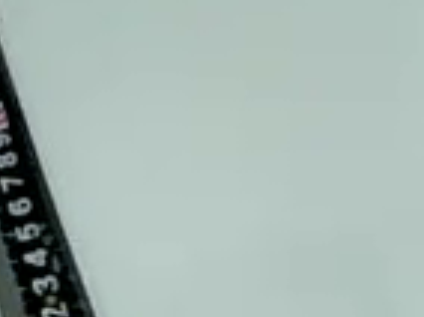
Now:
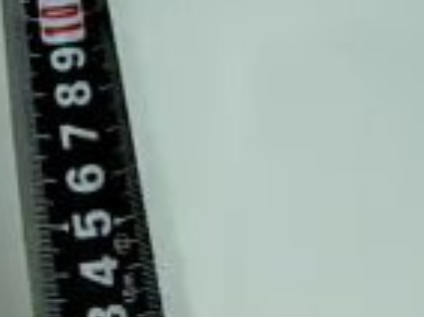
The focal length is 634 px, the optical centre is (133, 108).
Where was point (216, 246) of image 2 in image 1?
[90, 191]
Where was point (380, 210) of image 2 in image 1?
[190, 161]
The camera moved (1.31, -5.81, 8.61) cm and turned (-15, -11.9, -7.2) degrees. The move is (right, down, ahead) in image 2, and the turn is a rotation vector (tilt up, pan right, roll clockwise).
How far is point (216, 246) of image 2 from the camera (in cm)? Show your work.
In image 1: (90, 191)
Lens distortion: small
With the camera's turn undone = (90, 191) rotated by (15, 11.9, 7.2) degrees = (223, 26)
Disparity in y = 26 - 246 = -220 px
Pixels from centre = 26 - 108 = -82 px
Depth = (focal length · move down - pixels from centre · move ahead) / disparity = (634 · (-5.81) - (-82) · 8.61) / (-220) = (-3683.54 - (-706.02)) / (-220) = -2977.52 / (-220) = 13.5 cm
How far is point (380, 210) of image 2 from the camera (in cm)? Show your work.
In image 1: (190, 161)
Lens distortion: too large to triangulate
Estimated depth ≈ 13.5 cm
